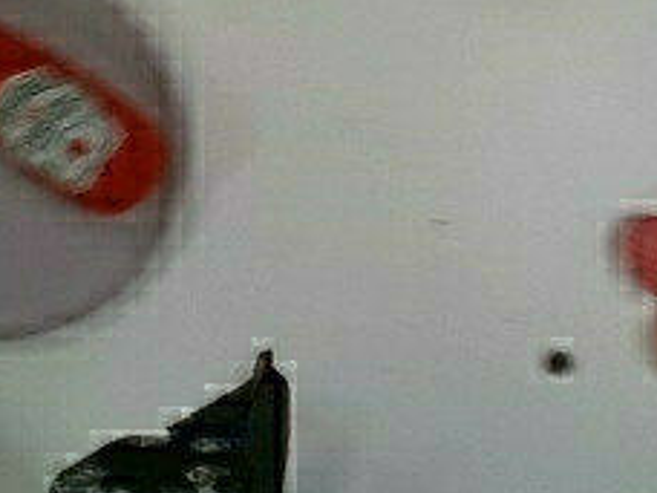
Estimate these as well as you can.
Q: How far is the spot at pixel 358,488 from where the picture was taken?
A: Looks like 58.0 centimeters.
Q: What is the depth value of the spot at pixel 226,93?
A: About 59.5 centimeters from the camera.
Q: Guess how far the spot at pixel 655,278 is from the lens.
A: Looks like 58.2 centimeters.
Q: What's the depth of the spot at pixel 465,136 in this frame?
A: Around 59.7 centimeters.
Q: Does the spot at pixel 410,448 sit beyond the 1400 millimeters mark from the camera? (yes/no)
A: no
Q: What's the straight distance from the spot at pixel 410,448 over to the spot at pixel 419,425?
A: Straight line: 1.6 centimeters.
